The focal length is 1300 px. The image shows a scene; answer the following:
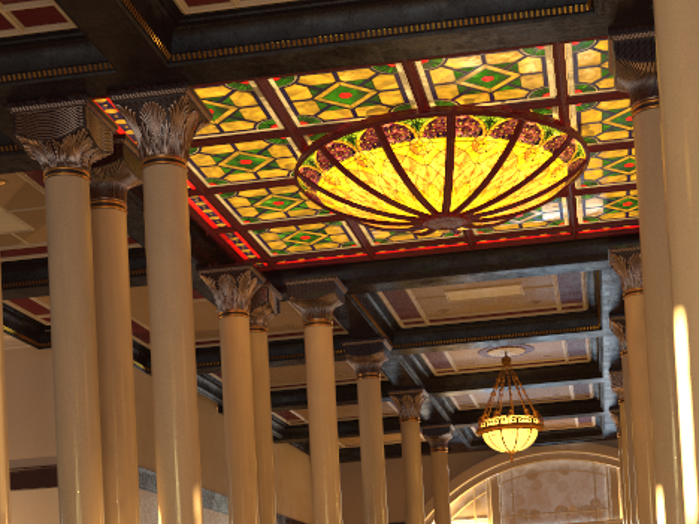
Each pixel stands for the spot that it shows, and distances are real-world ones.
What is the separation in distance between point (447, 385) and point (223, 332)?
898 centimetres

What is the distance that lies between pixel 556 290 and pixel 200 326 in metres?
5.23

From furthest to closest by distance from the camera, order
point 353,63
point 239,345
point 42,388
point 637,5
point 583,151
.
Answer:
point 42,388
point 239,345
point 583,151
point 353,63
point 637,5

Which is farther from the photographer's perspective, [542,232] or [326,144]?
[542,232]

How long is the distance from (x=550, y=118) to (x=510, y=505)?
787 inches

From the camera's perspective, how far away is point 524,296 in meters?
19.0

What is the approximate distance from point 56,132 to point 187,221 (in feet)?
4.06

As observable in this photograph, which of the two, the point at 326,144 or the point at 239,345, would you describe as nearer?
the point at 326,144

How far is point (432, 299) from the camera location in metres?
18.9

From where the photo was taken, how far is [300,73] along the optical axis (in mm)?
11552

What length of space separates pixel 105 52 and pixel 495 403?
58.0 ft

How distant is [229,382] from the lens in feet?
50.9

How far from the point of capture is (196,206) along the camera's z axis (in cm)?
1469

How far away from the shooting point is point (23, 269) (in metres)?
16.3

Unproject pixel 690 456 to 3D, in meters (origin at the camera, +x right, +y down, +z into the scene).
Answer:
(1.70, 0.93, 6.36)

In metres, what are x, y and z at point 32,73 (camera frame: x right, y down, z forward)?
(-2.46, -1.37, 10.96)

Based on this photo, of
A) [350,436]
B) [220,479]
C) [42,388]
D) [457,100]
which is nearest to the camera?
[457,100]

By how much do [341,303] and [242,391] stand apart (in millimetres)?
1929

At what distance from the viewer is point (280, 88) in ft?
39.2

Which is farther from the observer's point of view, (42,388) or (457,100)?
(42,388)

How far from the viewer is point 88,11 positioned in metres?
9.91

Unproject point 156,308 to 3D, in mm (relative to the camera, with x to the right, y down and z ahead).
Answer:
(-1547, 385, 10774)

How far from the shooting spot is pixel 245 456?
15.3m
